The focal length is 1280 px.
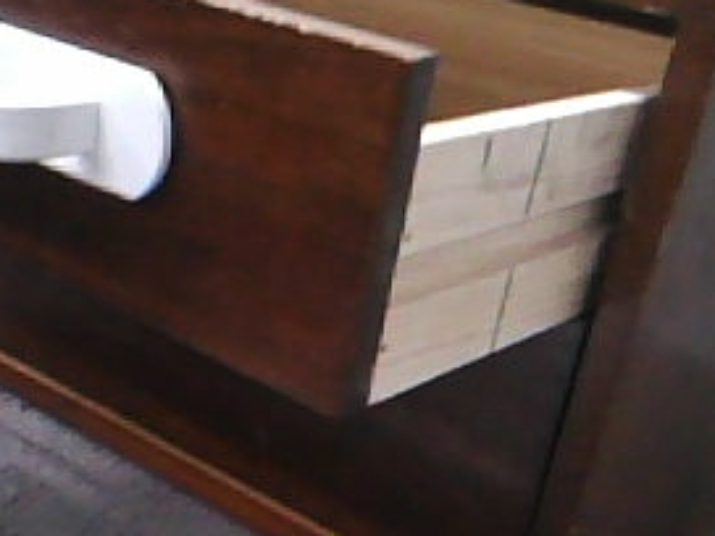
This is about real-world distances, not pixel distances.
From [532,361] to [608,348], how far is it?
2.2cm

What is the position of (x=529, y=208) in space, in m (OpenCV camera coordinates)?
(0.042, -0.014, 0.320)

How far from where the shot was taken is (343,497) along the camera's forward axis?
0.42 m

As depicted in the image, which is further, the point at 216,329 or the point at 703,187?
the point at 703,187

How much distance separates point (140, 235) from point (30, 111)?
4.3 centimetres

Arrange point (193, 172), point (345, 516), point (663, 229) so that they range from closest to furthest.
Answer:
point (193, 172) → point (663, 229) → point (345, 516)

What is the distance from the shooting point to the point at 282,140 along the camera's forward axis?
0.28 meters

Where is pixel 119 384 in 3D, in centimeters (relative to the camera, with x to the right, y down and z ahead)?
(-8.9, 4.4, 47.3)

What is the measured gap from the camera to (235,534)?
44.2cm

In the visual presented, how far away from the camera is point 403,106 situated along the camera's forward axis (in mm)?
262

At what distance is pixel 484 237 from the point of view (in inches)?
12.09

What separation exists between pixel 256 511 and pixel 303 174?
0.635 ft

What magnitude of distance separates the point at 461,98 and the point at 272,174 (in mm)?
118

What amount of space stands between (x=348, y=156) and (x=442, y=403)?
0.14 m

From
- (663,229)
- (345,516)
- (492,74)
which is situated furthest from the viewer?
(345,516)

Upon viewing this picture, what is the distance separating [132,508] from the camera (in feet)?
1.46

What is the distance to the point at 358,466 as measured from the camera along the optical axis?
412 mm

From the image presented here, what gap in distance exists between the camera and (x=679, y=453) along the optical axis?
0.43m

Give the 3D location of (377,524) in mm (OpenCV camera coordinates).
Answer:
(6, 82, 411)

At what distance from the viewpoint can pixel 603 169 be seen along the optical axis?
34.2cm

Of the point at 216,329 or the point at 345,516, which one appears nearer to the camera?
the point at 216,329

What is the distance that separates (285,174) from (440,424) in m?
0.14

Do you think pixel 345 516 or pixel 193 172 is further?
pixel 345 516
